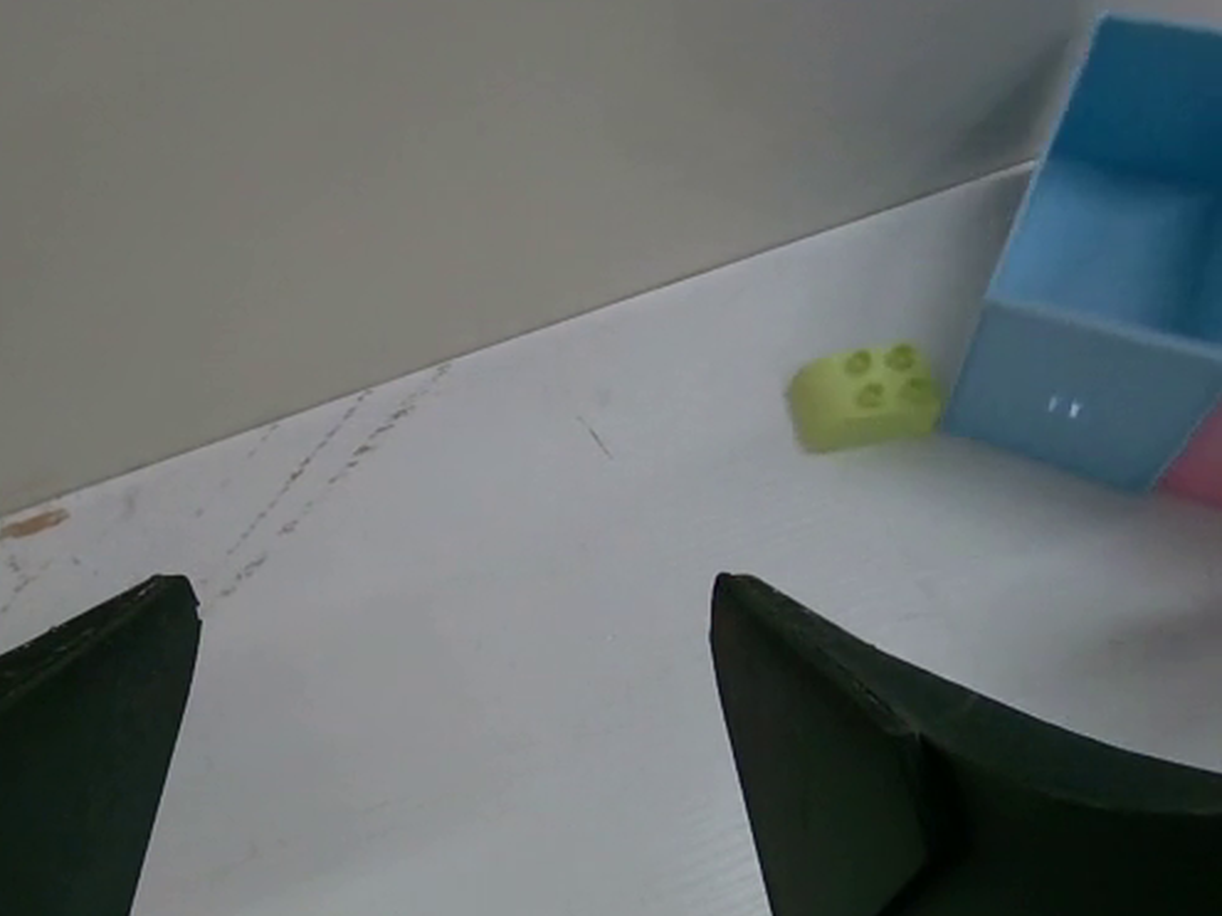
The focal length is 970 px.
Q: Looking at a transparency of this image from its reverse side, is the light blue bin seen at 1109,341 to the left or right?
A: left
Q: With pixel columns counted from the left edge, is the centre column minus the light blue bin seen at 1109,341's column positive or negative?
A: negative
